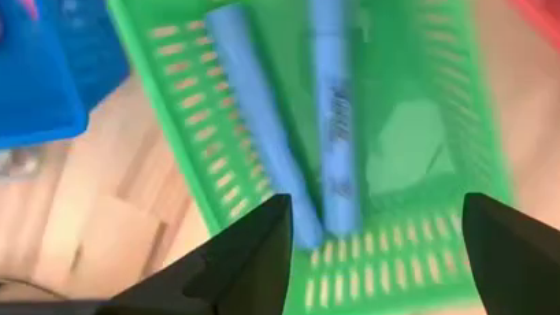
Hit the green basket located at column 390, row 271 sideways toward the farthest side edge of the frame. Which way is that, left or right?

left

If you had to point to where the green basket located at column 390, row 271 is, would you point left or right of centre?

right

